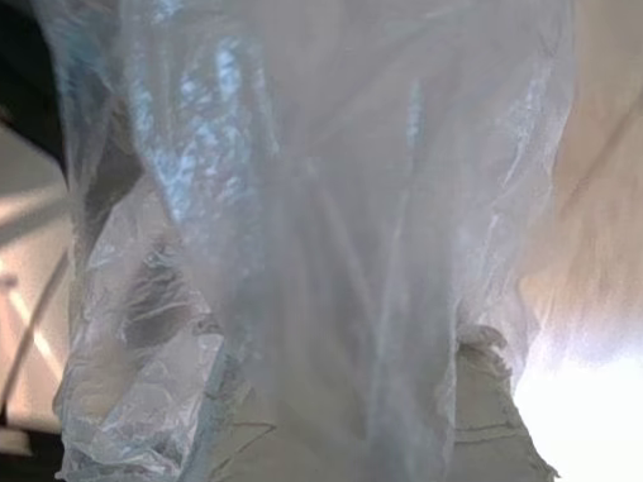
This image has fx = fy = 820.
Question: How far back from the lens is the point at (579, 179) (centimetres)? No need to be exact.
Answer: around 77 cm

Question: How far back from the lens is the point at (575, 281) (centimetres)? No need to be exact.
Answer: around 86 cm

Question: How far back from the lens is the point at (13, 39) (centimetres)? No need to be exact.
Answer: around 47 cm

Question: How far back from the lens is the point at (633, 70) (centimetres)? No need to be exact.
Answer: around 70 cm

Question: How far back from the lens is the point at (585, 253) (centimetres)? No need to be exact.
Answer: around 84 cm

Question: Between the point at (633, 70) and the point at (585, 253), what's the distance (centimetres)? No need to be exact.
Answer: around 21 cm

